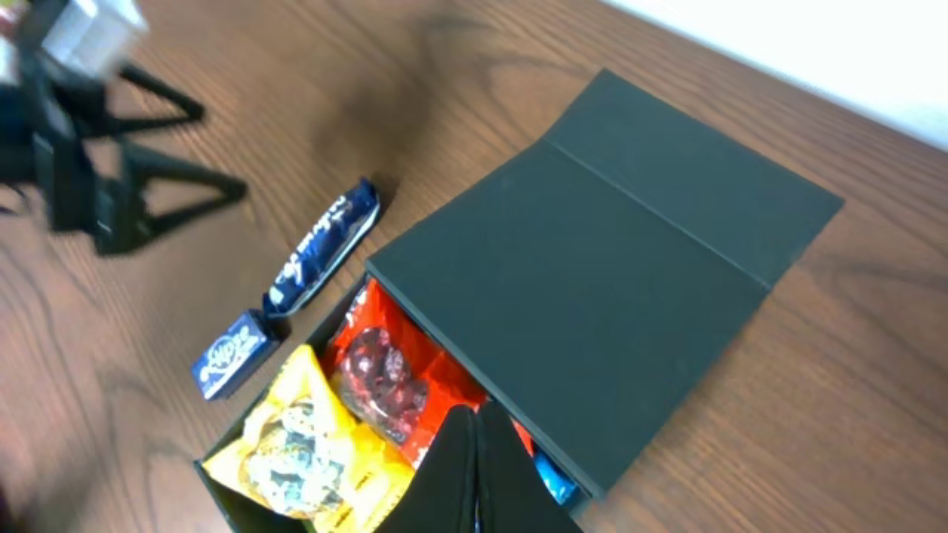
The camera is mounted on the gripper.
Not the length, the width: how wide is the blue Oreo pack at (323, 249)? Measure in m. Use a full sentence. The real-world width of the blue Oreo pack at (323, 249) is close to 0.037 m.
how big is the blue Oreo pack at (323, 249) lengthwise
Measure in m. Use a full sentence. The span of the blue Oreo pack at (323, 249) along its longest direction is 0.144 m.
From where this photo was taken, how far away is the yellow packet at (311, 464)? Measure in m. Use a full sentence. The yellow packet at (311, 464) is at a depth of 0.305 m.
Please tell me whether the lid at (587, 274) or the blue Oreo pack at (323, 249) is farther from the camera. Use a full sentence. Between the lid at (587, 274) and the blue Oreo pack at (323, 249), the greater distance from the camera belongs to the blue Oreo pack.
What's the straight distance from the blue Oreo pack at (323, 249) over to the yellow packet at (311, 464)? Measure in m. Use a full sentence. distance from the blue Oreo pack at (323, 249) to the yellow packet at (311, 464) is roughly 0.178 m
